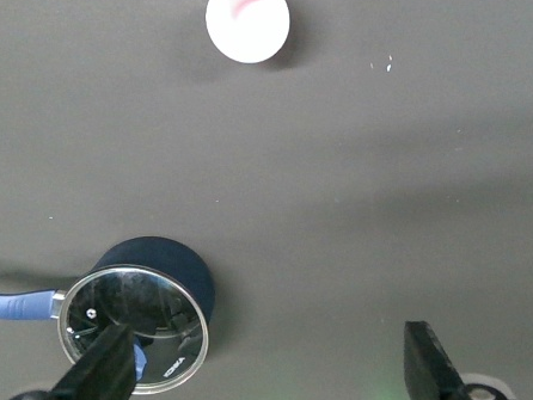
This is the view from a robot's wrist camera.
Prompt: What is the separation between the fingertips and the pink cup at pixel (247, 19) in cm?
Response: That's about 37.7 centimeters.

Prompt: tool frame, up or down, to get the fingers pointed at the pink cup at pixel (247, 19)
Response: It's up in the gripper's frame.

